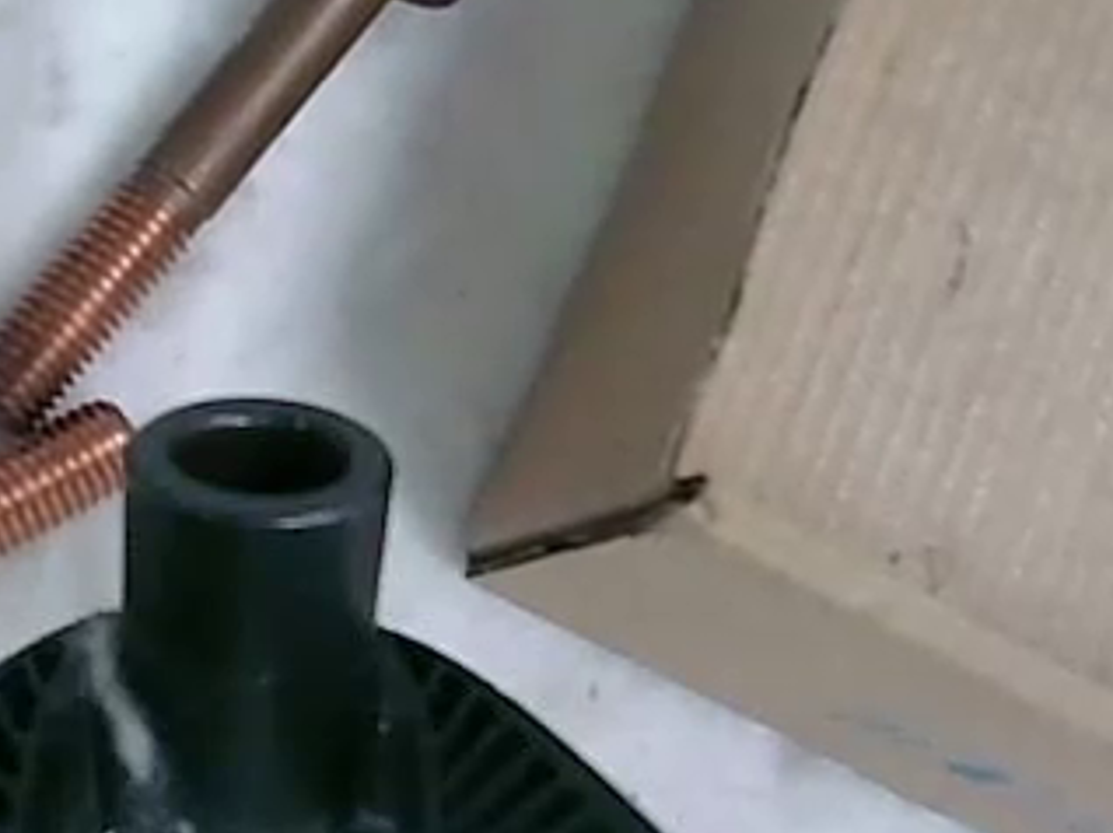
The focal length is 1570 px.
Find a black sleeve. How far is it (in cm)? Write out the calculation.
Pixel: (250, 631)
Edge pixels: (111, 652), (379, 670)
Apparent span = √((379 - 111)² + (670 - 652)²) = 269 px
Physical span ≈ 2.1 cm
Distance from the camera = focal length · physical span / apparent span = 1570 · 2.1 / 269 = 12.3 cm
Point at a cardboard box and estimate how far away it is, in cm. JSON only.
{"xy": [1065, 229], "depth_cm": 21.5}
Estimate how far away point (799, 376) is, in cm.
20.3
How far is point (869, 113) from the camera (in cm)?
21.1
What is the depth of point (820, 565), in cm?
14.1
